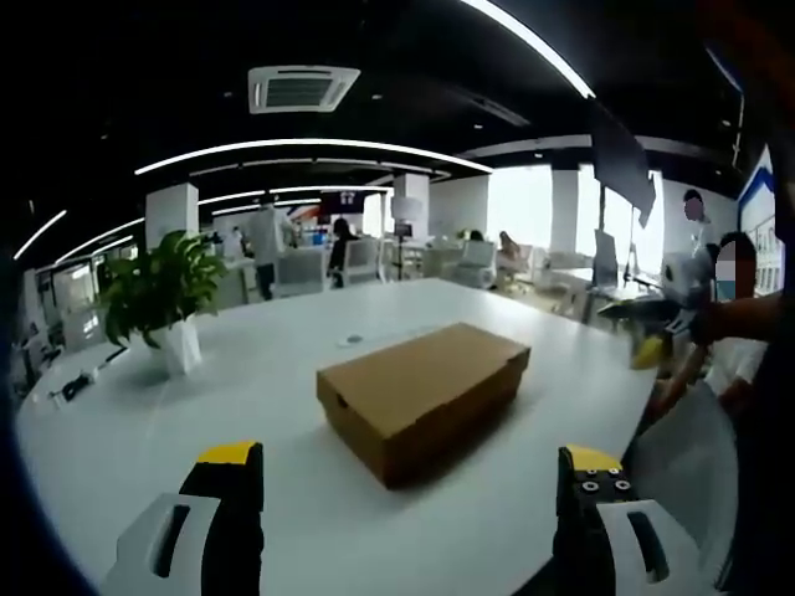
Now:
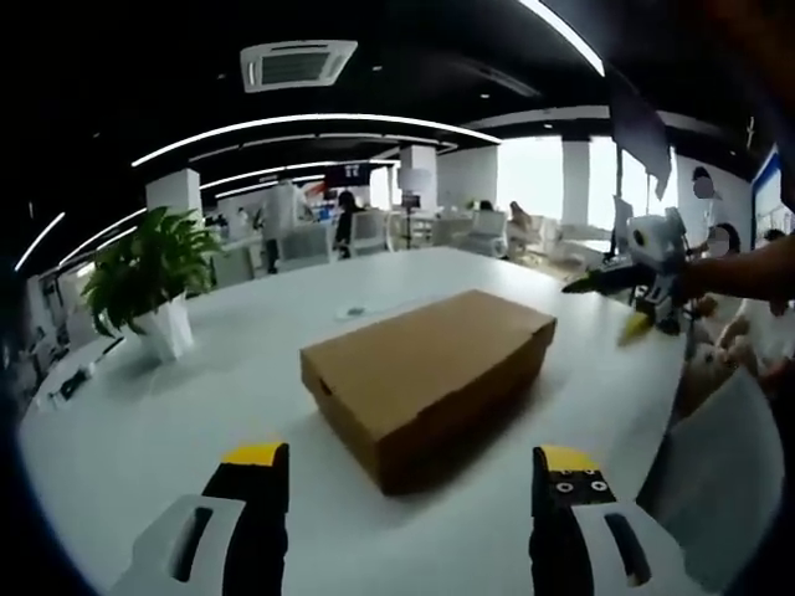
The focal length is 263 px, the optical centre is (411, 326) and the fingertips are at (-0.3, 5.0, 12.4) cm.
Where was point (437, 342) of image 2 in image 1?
[428, 368]
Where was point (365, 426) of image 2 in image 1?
[377, 429]
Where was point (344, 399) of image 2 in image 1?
[358, 410]
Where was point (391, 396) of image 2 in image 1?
[394, 408]
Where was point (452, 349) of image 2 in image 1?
[440, 374]
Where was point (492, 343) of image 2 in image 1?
[475, 367]
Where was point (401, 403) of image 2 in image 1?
[403, 412]
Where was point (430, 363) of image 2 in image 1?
[423, 384]
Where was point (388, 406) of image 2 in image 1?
[392, 415]
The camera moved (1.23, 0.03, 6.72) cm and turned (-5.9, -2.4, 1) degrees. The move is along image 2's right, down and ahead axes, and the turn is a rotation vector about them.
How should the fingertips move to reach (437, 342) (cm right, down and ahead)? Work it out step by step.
In image 1: (428, 368)
Lens distortion: small
With the camera's turn undone = (428, 368) rotated by (5.9, 2.4, -1) degrees = (439, 340)
Shift in x = 439 - 437 = 2 px, too small to triangulate
Depth ≈ 28.2 cm
Right of the camera = (x - centre x) × depth / focal length = (437 - 411) × 28.2 / 263 = 2.8 cm
Down from the camera = (y - centre y) × depth / focal length = (342 - 326) × 28.2 / 263 = 1.7 cm
From the fingertips = (right, down, depth) - fingertips = (2.8, 1.7, 28.2) - (-0.3, 5.0, 12.4) = (3.1, -3.3, 15.8) cm
Between the fingers? no
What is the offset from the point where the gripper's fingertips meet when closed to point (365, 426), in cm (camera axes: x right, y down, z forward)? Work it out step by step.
In image 1: (377, 429)
Lens distortion: small
With the camera's turn undone = (377, 429) rotated by (5.9, 2.4, -1) degrees = (391, 399)
Shift in y = 399 - 426 = -27 px
Pixels from centre = 399 - 326 = 73 px
Depth = (focal length × move down - pixels from centre × move ahead) / shift = (263 × 0.03 - 73 × 6.72) / (-27) = (7.89 - 490.56) / (-27) = -482.67 / (-27) = 17.9 cm
Right of the camera ≈ -3.3 cm
Down from the camera ≈ 7.2 cm
From the fingertips = (right, down, depth) - fingertips = (-3.3, 7.2, 17.9) - (-0.3, 5.0, 12.4) = (-3.0, 2.2, 5.5) cm
Between the fingers? no
